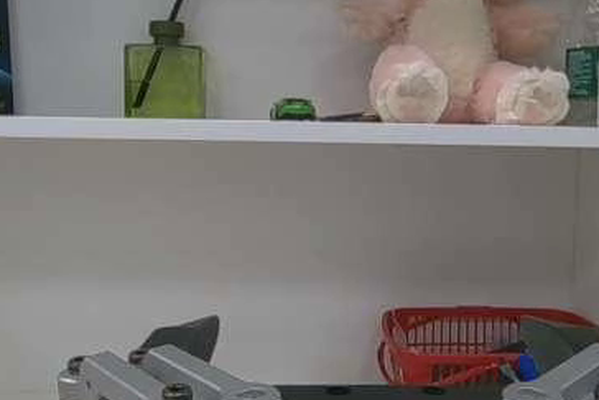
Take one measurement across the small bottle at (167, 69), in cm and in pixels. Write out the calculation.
True size ≈ 8.9 cm
Edge pixels: (125, 69), (203, 69)
Size in the image = 203 - 125 = 78 px
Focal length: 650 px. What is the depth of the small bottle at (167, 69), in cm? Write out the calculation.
Depth = focal length * true size / size in the image = 650 * 8.9 / 78 = 74.2 cm
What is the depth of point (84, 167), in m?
0.793
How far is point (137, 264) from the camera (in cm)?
80.6
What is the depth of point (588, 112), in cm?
67.0
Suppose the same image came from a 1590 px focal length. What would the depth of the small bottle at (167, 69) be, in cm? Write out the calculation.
Depth = focal length * true size / size in the image = 1590 * 8.9 / 78 = 181.4 cm
